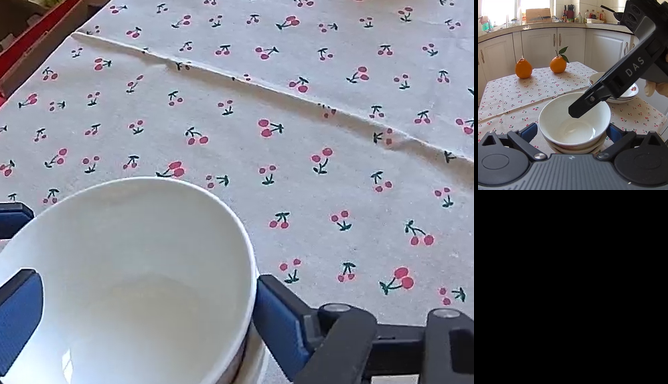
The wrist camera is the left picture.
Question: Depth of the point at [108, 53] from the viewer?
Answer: Close to 38.0 cm.

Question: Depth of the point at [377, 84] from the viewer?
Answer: Close to 31.8 cm.

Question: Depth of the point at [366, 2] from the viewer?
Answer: Close to 36.4 cm.

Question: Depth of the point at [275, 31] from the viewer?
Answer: Close to 36.2 cm.

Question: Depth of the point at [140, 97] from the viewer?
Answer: Close to 34.7 cm.

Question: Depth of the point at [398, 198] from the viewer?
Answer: Close to 27.2 cm.

